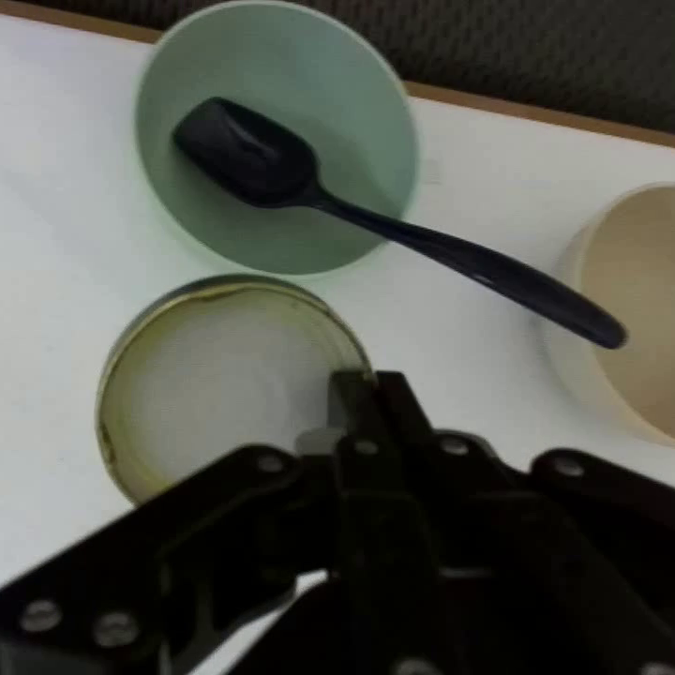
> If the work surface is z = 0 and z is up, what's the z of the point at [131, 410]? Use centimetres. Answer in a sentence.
It's 22.4 cm up.
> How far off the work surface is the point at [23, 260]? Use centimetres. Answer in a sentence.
It's 0.0 cm up.
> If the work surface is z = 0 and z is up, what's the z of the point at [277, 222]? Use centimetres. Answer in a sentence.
Its height is 4.5 cm.
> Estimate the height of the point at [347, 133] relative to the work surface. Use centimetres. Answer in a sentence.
Its height is 5.1 cm.
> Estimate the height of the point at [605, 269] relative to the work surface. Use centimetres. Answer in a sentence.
It's 3.8 cm up.
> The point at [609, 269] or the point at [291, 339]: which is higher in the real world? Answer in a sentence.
It's the point at [291, 339].
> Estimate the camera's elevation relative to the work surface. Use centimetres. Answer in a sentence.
It's 37.6 cm up.
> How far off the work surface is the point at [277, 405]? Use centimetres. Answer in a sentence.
It's 22.7 cm up.
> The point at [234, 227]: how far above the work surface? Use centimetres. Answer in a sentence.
Its height is 4.5 cm.
